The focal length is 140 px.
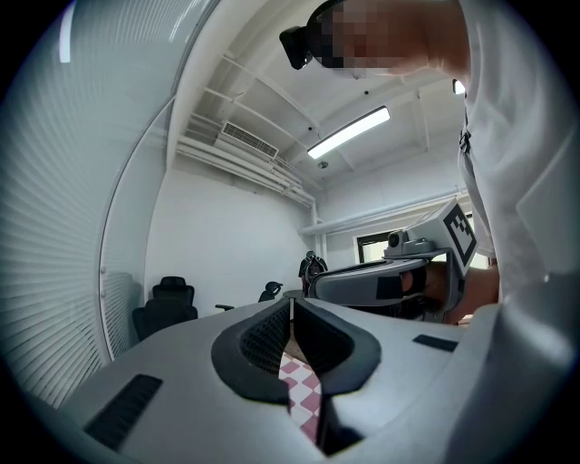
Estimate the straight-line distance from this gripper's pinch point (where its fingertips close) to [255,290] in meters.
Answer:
2.283

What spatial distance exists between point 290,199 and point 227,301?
8.104 feet

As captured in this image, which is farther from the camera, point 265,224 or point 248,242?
point 265,224

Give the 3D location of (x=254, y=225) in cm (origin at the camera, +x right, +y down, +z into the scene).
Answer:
(-61.5, -8.9, 238.4)

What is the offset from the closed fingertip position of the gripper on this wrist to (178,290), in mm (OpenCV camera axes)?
(-1345, 682, 1216)

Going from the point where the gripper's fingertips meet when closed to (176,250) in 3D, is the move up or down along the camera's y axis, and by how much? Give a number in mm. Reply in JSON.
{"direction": "down", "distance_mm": 208}

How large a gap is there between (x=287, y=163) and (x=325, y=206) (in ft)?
4.301

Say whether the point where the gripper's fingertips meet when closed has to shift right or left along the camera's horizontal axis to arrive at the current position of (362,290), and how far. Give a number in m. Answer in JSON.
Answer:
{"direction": "right", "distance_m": 0.054}

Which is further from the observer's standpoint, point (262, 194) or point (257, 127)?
point (262, 194)

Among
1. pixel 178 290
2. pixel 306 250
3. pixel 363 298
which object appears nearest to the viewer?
pixel 363 298

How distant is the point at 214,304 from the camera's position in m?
1.635

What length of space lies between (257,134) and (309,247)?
2643mm

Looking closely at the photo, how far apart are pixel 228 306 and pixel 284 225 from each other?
186.9 cm

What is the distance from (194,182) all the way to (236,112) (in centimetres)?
124.7

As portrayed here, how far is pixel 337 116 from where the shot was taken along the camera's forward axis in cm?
169.5

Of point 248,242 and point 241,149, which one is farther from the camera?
point 248,242

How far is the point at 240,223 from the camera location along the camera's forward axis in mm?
2211

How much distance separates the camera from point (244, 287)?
199.6 cm

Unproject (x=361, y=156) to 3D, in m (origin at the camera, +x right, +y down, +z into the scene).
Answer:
(1.464, -1.501, 2.394)

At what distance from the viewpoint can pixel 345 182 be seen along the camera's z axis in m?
2.845

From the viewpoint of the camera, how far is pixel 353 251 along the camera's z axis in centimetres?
268.7

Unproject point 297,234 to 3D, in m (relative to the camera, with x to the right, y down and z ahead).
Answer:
(0.202, 0.093, 3.128)

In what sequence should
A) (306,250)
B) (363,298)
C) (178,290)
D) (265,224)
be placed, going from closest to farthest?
1. (363,298)
2. (178,290)
3. (265,224)
4. (306,250)

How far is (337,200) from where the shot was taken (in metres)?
2.917

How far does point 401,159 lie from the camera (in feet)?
6.704

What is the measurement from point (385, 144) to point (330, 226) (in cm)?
193.9

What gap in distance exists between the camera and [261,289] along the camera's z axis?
219.4 centimetres
